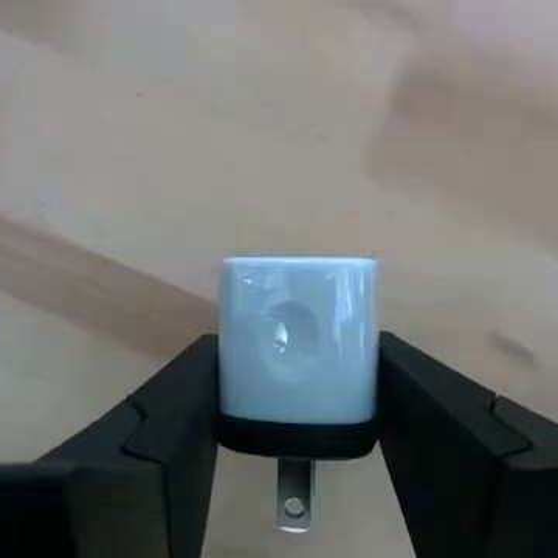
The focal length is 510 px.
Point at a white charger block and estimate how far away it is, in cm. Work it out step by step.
Position in the image: (299, 301)
Edges: (298, 258), (298, 423)
Apparent size = 423 - 258 = 165 px
Real size ~ 2.9 cm
Distance = focal length * real size / apparent size = 510 * 2.9 / 165 = 9.0 cm
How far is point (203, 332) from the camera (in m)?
0.133
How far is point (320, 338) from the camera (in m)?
0.087
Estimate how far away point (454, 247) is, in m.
0.132
